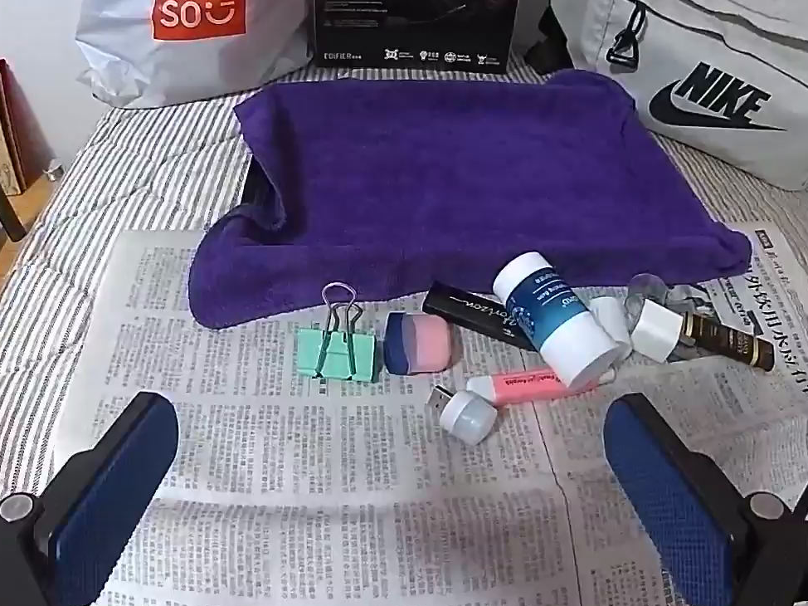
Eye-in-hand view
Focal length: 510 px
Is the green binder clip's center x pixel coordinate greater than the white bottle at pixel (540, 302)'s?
No.
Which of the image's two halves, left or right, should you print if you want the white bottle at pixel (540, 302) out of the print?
Left.
